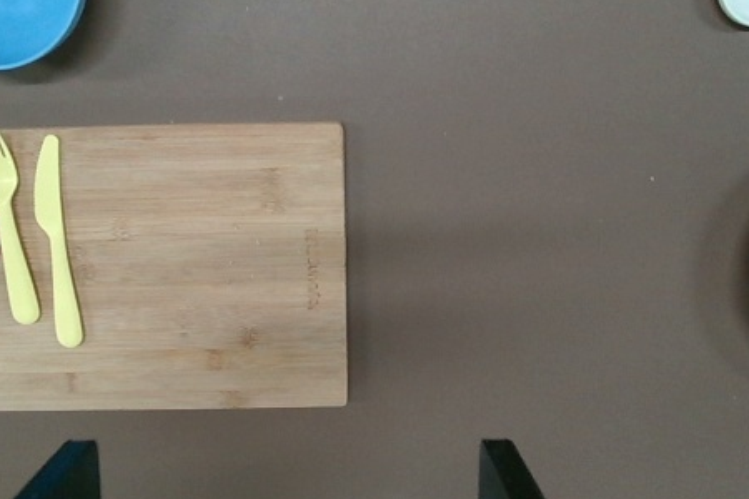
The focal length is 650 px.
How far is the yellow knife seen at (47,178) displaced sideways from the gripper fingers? 21.6 cm left
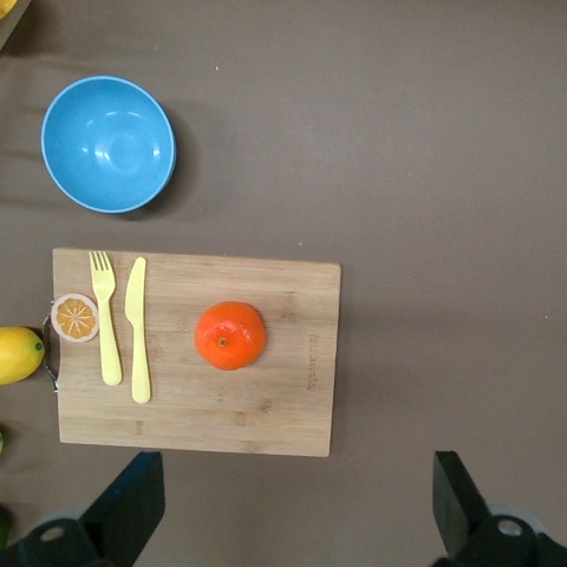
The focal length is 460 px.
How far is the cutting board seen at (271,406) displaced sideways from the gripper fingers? 6.0 cm left
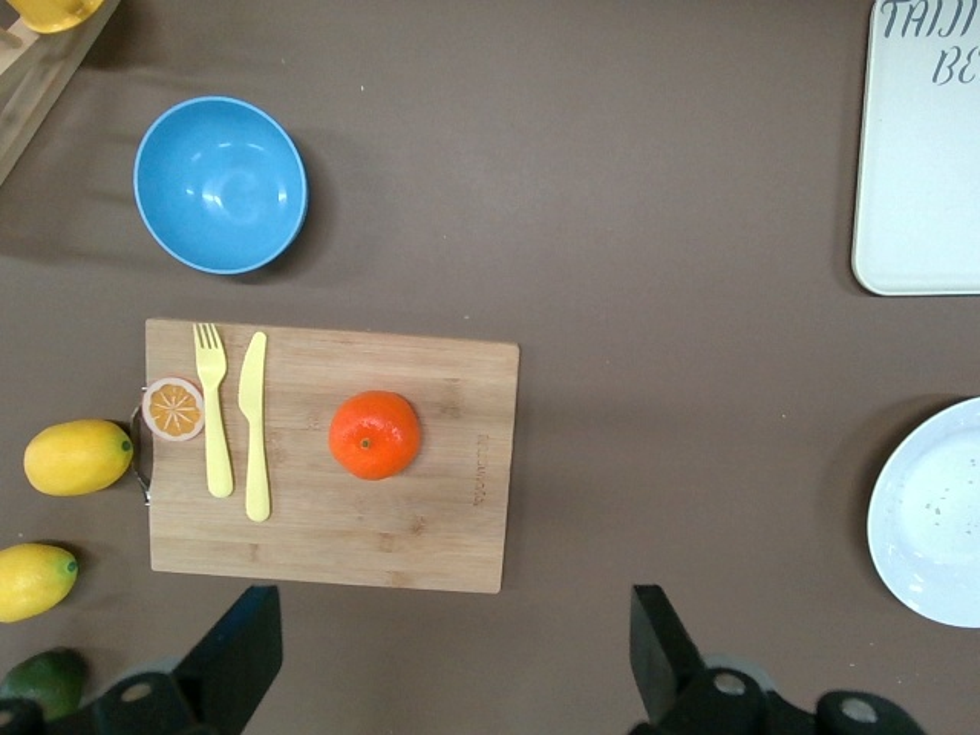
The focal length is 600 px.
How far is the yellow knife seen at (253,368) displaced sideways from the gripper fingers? 20.5 cm left
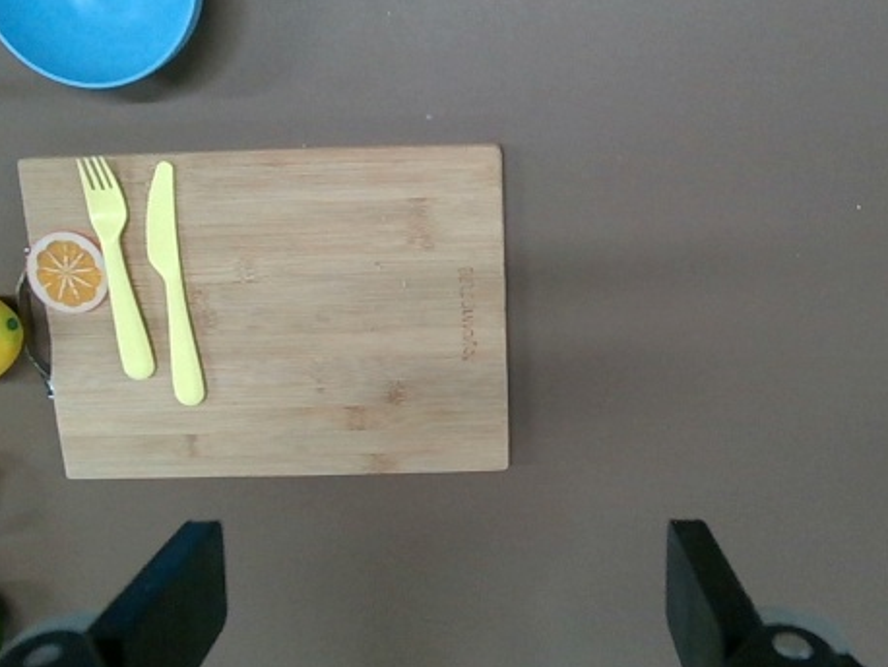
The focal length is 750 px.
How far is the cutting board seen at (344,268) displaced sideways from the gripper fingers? 9.6 cm left
